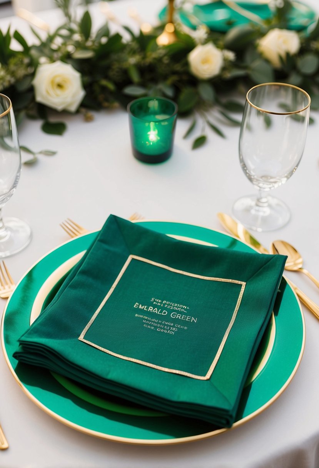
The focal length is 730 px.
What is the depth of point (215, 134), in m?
1.012
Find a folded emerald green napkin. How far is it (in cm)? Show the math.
Position in the image: (158, 322)
Opposite edges: (32, 324), (268, 318)
Size in pixels = sqrt((268 - 32)^2 + (324 - 318)^2) = 236 px
Actual size: about 22.1 cm
Distance from the camera = focal length * actual size / size in pixels = 730 * 22.1 / 236 = 68.4 cm
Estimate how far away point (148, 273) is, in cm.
73.0
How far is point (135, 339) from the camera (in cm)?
66.6
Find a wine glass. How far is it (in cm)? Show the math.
Position in the image: (270, 150)
Opposite edges: (258, 230), (281, 82)
Size in pixels = sqrt((281 - 258)^2 + (230 - 82)^2) = 150 px
Actual size: about 17.4 cm
Distance from the camera = focal length * actual size / size in pixels = 730 * 17.4 / 150 = 84.7 cm
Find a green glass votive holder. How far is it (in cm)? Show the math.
Position in the image: (152, 128)
Opposite edges: (152, 97), (152, 162)
Size in pixels = 162 - 97 = 65 px
Actual size: about 8.5 cm
Distance from the camera = focal length * actual size / size in pixels = 730 * 8.5 / 65 = 95.5 cm
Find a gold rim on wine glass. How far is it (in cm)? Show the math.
Position in the image: (279, 113)
Opposite edges: (246, 97), (310, 101)
Size in pixels = sqrt((310 - 246)^2 + (101 - 97)^2) = 64 px
Actual size: about 7.1 cm
Distance from the camera = focal length * actual size / size in pixels = 730 * 7.1 / 64 = 81.0 cm
